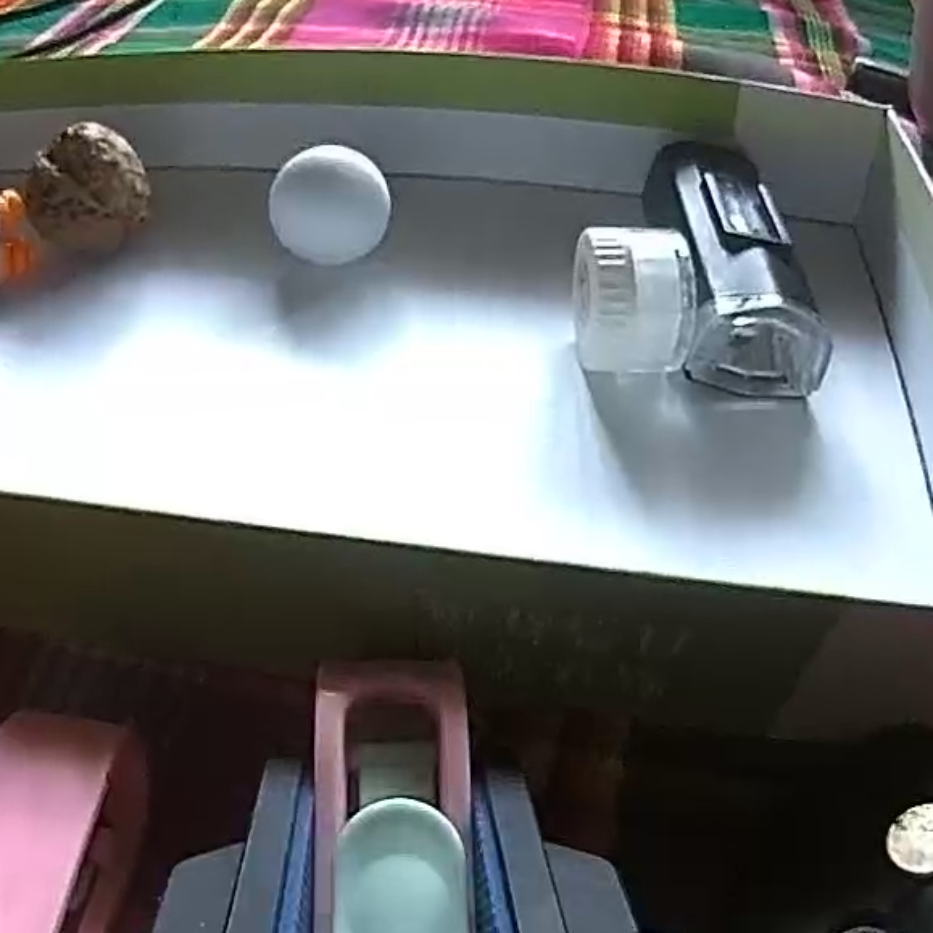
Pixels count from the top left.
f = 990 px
Q: How wide is the white ball located at (327, 197) where the fingers would close on it? Answer in a sentence.
A: A gripper closing on the white ball located at (327, 197) needs an opening of about 26 mm.
Q: Say the depth of the pink case located at (50, 822). Answer in a sentence.
A: The estimated depth of the pink case located at (50, 822) from the camera is 112 mm.
